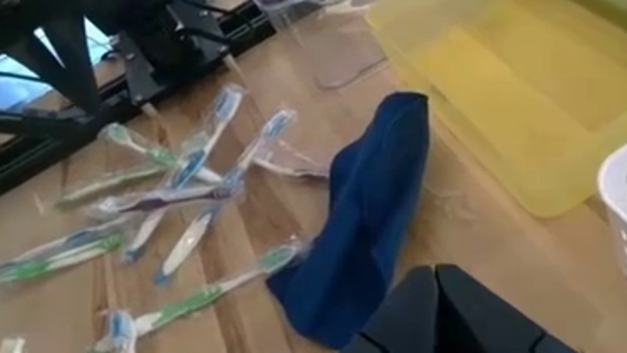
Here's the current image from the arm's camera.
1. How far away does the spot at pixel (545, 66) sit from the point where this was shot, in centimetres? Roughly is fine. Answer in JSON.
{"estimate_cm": 44}
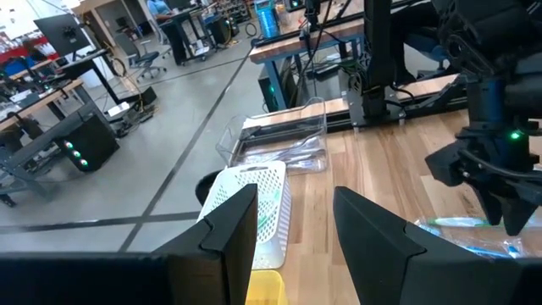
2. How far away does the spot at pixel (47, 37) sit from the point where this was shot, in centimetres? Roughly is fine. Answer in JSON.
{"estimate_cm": 319}
